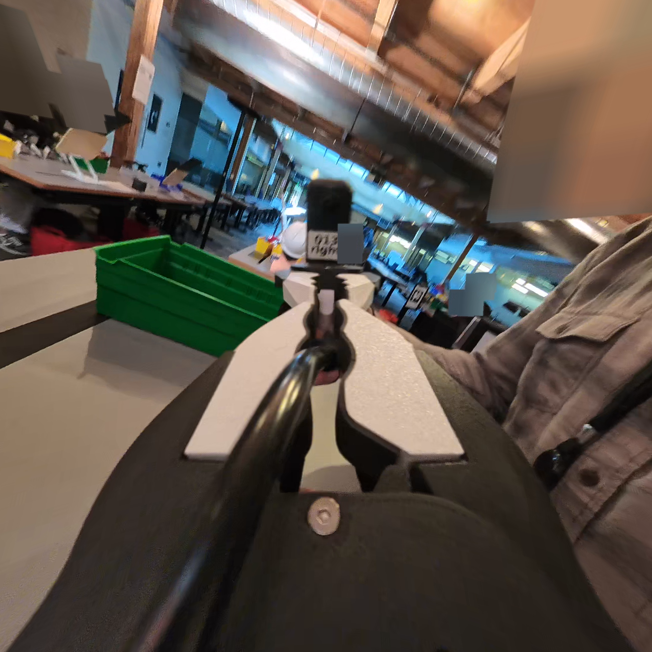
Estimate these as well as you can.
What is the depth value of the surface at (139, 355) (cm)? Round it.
38 centimetres
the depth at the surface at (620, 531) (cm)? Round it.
18 centimetres
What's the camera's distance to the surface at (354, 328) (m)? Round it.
0.10 metres
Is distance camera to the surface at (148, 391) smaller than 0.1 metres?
no
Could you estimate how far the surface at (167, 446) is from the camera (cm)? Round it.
6 centimetres
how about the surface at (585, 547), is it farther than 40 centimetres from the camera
no
